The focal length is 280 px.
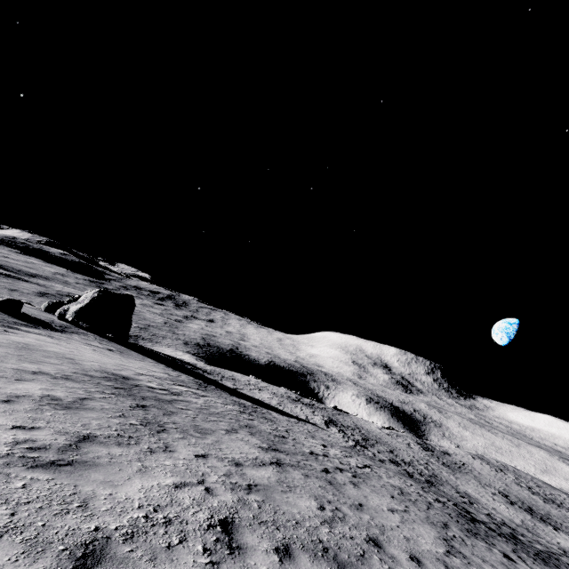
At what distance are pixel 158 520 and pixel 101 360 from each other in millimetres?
18420

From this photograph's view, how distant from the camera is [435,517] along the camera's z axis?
1180 centimetres

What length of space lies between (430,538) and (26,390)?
1309 centimetres

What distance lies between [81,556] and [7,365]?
1109 cm

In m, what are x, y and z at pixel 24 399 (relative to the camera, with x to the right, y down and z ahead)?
(-7.13, 3.16, 7.80)

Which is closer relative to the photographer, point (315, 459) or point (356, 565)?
point (356, 565)

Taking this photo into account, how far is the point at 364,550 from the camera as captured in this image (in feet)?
19.6

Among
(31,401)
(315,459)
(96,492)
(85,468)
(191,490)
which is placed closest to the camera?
(96,492)

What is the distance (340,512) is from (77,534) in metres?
6.71

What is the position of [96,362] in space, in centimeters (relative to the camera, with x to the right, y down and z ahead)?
(-1174, 486, 1777)

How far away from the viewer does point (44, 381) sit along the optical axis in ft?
33.6

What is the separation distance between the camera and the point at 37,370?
11.4 metres

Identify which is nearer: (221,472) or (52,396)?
(221,472)

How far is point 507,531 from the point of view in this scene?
1842 cm

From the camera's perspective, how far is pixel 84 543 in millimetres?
3314

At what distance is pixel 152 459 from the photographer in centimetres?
665

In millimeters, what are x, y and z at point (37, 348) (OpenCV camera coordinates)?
(-13462, 3517, 15523)

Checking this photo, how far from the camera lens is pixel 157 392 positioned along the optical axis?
1540 centimetres

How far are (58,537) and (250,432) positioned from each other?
1130 cm

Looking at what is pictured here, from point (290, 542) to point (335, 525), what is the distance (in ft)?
7.28

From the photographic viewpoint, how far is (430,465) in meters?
37.3

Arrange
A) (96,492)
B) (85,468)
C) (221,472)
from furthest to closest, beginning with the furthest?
(221,472)
(85,468)
(96,492)
